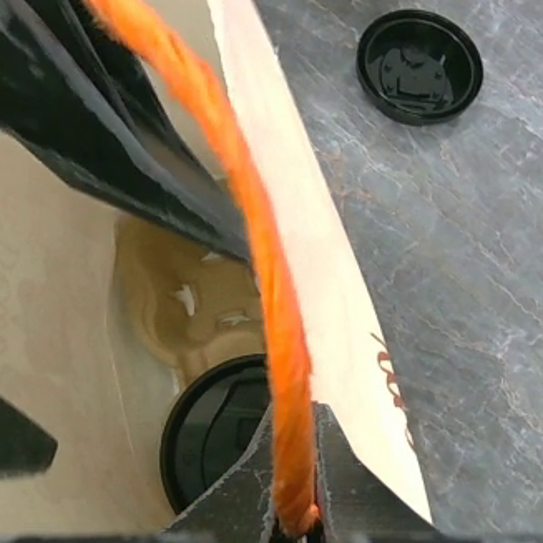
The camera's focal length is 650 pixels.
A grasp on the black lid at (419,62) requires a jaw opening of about 9.0 centimeters.
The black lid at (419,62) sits 46.9 centimeters from the camera.
